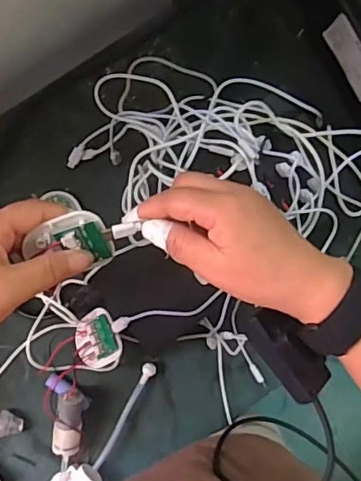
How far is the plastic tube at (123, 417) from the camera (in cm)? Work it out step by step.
Endpoints: (152, 362), (99, 469)
Actual size ≈ 12.3 cm
Size in pixels = √((152 − 99)² + (469 − 362)²) = 119 px
Focal length ≈ 510 px
Depth = focal length × actual size / size in pixels = 510 × 12.3 / 119 = 52.7 cm
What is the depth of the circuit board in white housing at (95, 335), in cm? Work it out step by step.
Endpoints: (99, 307), (99, 371)
Actual size ≈ 5.9 cm
Size in pixels = 371 − 307 = 64 px
Depth = focal length × actual size / size in pixels = 510 × 5.9 / 64 = 47.0 cm
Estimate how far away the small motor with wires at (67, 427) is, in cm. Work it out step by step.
Endpoints: (55, 374), (64, 469)
Actual size ≈ 9.5 cm
Size in pixels = √((64 − 55)² + (469 − 374)²) = 95 px
Depth = focal length × actual size / size in pixels = 510 × 9.5 / 95 = 51.0 cm
